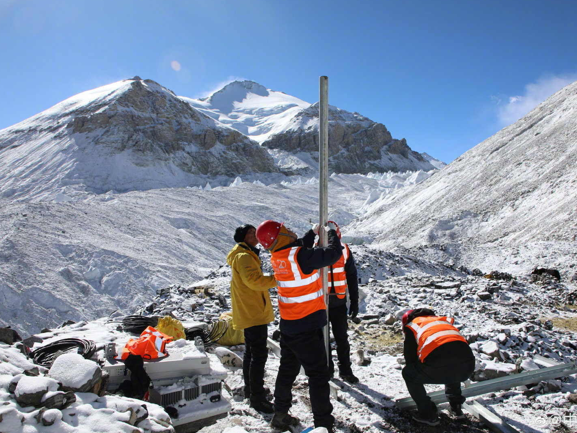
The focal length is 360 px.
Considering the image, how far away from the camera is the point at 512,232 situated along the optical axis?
13.5 meters

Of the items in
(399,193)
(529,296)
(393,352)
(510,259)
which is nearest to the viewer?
(393,352)

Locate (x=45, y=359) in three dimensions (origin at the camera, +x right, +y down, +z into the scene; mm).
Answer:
(-2204, 1300, 3326)

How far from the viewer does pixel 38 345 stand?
3.75 meters

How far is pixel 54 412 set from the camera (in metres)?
2.27

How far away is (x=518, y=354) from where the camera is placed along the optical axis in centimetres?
411

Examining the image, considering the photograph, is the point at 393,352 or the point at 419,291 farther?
the point at 419,291

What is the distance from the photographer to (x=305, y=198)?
120 ft

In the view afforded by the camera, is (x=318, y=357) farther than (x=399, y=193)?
No

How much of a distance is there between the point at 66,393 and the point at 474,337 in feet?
14.7

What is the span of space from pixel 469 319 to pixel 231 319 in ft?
12.4

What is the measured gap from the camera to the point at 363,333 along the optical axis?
218 inches

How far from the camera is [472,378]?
11.8ft

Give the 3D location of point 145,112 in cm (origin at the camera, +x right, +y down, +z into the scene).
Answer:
(-2316, -1679, 5863)

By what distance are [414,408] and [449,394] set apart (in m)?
0.33

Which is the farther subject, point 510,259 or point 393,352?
point 510,259

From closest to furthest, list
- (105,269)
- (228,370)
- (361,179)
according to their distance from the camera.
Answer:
(228,370)
(105,269)
(361,179)

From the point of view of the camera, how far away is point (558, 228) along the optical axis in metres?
11.7

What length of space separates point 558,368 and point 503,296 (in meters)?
3.74

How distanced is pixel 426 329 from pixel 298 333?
106 cm

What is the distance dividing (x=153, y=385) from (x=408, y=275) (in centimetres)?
771

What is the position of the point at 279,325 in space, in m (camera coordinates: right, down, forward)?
(-0.07, 0.89, 2.92)

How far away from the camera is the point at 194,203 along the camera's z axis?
84.7 feet
